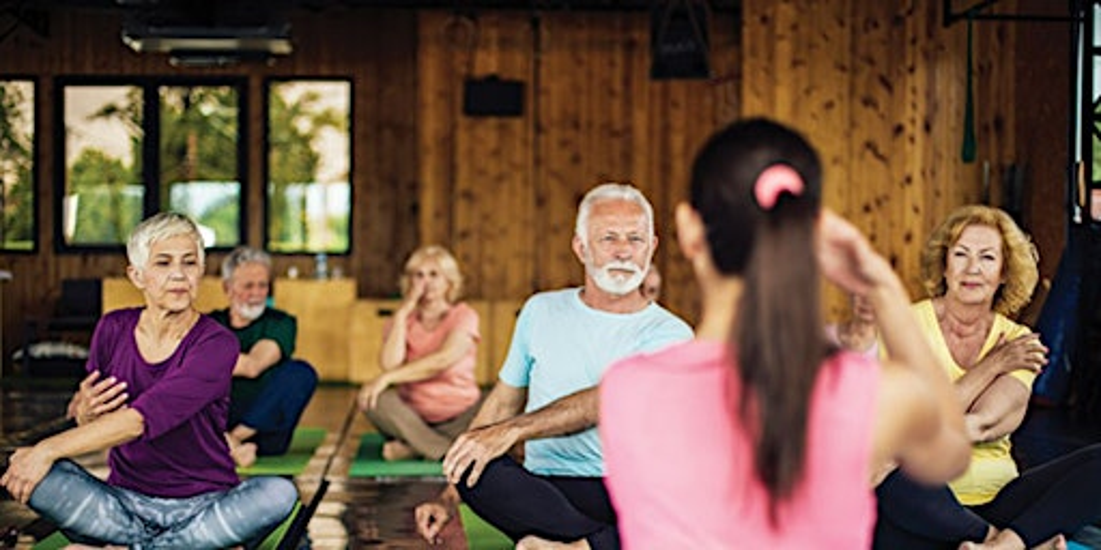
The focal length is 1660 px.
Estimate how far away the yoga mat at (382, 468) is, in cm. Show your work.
Endpoints: (351, 462), (441, 462)
True size ≈ 35.1 cm
Apparent size = 441 - 351 = 90 px
Depth = focal length * true size / apparent size = 1660 * 35.1 / 90 = 647.4 cm
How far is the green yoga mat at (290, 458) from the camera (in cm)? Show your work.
Endpoints: (251, 475), (323, 428)
True size ≈ 35.0 cm
Apparent size = sqrt((323 - 251)^2 + (475 - 428)^2) = 86 px
Depth = focal length * true size / apparent size = 1660 * 35.0 / 86 = 675.6 cm
